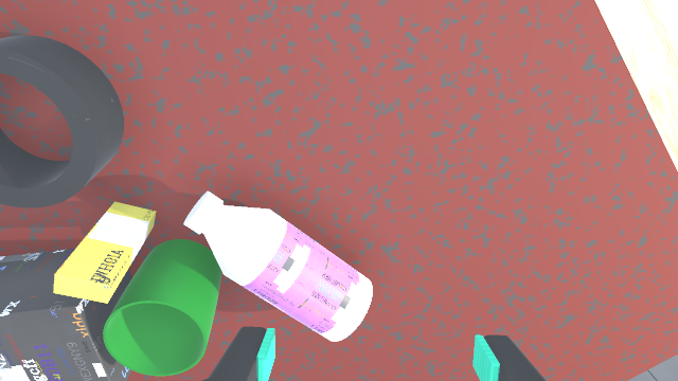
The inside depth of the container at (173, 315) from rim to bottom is 2.9 inches.
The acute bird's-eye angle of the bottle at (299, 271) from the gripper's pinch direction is 41 degrees.
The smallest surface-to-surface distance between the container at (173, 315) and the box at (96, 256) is 0.5 inches.
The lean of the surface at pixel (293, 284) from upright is 73 degrees.
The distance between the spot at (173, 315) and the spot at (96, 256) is 4.3 inches.
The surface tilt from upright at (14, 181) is 1 degree.
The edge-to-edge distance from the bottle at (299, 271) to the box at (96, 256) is 1.2 inches.
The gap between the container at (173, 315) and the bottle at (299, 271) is 0.6 inches.
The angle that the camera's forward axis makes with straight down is 26 degrees.
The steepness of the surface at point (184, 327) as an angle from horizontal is 88 degrees.
